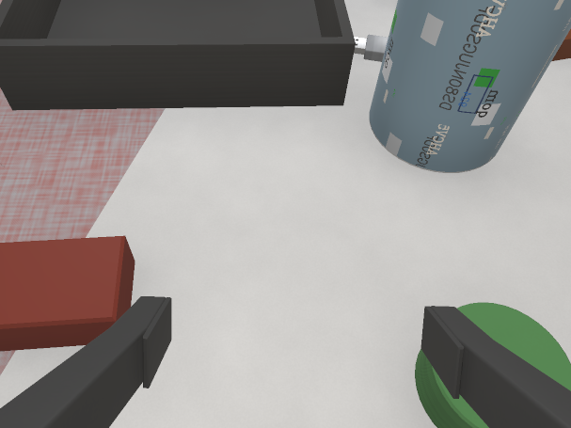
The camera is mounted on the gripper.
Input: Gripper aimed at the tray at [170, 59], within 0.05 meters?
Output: no
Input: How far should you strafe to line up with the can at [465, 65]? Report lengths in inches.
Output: right 2.8
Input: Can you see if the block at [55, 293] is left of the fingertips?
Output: yes
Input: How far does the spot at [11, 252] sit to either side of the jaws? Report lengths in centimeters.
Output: left 11.3
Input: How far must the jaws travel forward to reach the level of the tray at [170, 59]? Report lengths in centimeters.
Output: 10.9
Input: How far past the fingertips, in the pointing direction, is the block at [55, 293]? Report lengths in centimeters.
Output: 2.1
